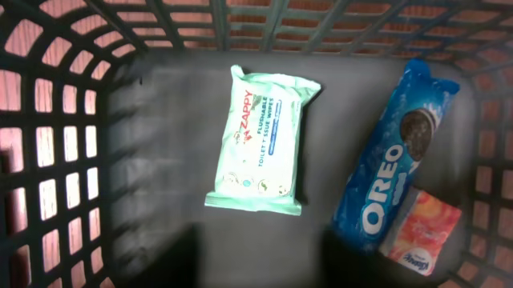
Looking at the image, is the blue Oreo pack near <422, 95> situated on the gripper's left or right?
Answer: right
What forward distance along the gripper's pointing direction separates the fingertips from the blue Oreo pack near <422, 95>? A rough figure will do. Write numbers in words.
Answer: sixteen centimetres
